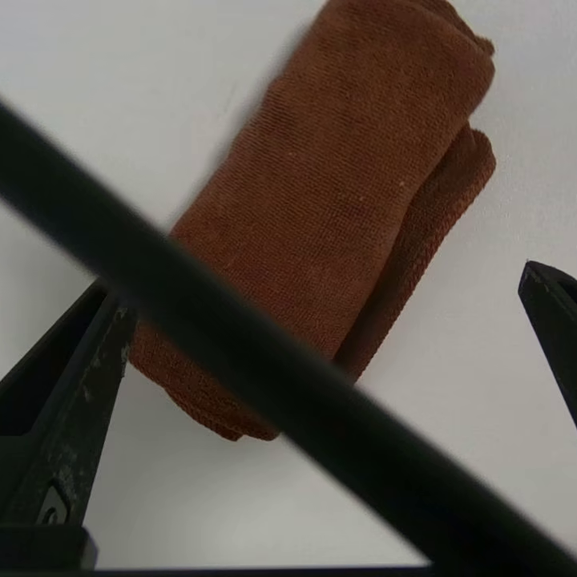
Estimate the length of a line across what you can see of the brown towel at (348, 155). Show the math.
Physical size ≈ 7.7 cm
Edge pixels: (264, 98), (451, 225)
Size in the image = √((451 - 264)² + (225 - 98)²) = 226 px
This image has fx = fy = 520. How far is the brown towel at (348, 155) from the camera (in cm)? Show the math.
Distance = focal length × physical size / size in the image = 520 × 7.7 / 226 = 17.7 cm
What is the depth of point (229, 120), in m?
0.21
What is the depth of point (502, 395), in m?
0.22
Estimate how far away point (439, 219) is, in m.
0.18
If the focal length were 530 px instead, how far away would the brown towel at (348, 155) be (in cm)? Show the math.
Distance = focal length × physical size / size in the image = 530 × 7.7 / 226 = 18.1 cm
